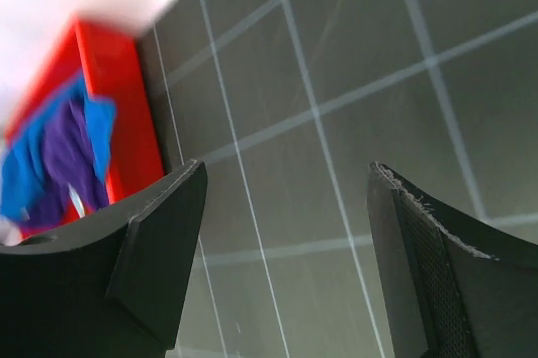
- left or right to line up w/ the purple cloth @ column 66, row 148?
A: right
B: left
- B
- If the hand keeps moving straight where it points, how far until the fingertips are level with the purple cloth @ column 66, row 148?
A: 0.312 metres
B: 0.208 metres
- B
